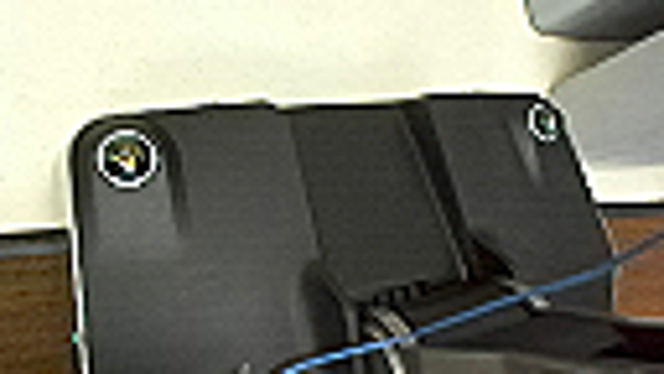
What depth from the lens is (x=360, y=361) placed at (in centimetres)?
41.0

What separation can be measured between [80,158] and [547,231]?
1.779ft

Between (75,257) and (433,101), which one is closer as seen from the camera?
(75,257)

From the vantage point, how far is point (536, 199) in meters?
0.617

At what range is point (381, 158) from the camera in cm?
58.9

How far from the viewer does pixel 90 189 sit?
1.377ft

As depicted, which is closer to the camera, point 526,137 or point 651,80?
point 526,137

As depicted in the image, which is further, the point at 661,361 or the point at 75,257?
the point at 75,257

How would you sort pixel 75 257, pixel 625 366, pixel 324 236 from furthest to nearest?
pixel 324 236 → pixel 75 257 → pixel 625 366

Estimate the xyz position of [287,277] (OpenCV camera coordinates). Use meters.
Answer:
(-0.043, 0.088, 0.456)

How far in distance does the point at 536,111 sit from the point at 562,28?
41.4cm

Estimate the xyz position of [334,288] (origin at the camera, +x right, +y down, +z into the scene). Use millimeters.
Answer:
(2, 100, 462)

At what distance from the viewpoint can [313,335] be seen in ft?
1.444

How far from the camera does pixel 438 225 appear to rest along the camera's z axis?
580 millimetres

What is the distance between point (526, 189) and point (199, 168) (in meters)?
0.411

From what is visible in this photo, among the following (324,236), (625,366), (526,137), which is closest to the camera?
(625,366)

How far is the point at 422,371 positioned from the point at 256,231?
20.0cm

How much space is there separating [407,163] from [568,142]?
0.252 m

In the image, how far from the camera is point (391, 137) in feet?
2.004

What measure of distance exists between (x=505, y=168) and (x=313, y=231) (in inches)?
11.11

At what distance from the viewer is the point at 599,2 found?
89.1 cm

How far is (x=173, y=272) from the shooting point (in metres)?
0.428

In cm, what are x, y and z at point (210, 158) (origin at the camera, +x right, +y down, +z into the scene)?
(-12.3, -2.9, 47.0)
